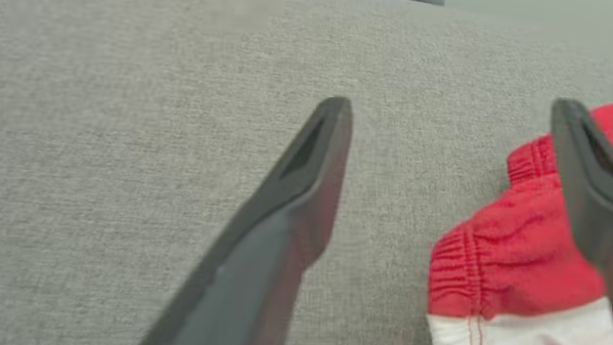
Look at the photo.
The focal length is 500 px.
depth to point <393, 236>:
22.3 centimeters
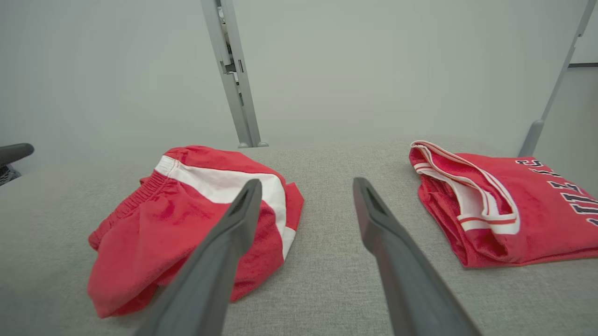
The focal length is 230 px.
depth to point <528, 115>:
73.4 centimeters
